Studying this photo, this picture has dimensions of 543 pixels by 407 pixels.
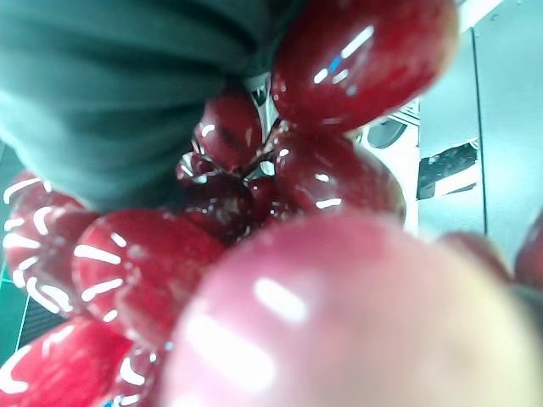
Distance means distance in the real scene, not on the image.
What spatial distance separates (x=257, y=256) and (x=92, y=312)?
0.042 m

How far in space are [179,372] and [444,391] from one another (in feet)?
0.218

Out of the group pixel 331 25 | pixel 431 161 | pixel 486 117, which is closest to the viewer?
pixel 331 25

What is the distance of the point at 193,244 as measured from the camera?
0.067 m

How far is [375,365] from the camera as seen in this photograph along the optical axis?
68 mm

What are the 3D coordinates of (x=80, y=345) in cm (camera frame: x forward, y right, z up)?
(7.1, -4.8, -3.4)

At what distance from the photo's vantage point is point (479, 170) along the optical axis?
520 mm

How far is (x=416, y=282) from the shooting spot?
0.238ft

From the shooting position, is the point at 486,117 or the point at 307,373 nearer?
the point at 307,373

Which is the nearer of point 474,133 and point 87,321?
point 87,321

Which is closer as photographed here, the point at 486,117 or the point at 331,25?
the point at 331,25

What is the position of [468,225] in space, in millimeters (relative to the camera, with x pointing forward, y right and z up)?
(507, 397, -18)

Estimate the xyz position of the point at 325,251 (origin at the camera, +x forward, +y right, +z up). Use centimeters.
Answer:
(7.1, 1.8, -0.9)

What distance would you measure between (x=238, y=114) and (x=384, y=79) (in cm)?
5.2

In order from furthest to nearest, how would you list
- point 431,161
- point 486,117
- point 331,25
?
1. point 431,161
2. point 486,117
3. point 331,25

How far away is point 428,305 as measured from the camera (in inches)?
2.81

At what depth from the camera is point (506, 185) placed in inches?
18.26

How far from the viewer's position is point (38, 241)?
0.217 feet

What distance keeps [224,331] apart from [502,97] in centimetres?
70.2

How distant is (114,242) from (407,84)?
7.9 centimetres

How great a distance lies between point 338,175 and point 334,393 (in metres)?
0.056

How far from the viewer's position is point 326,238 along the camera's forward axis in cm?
7.3

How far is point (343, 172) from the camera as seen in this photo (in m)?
0.076
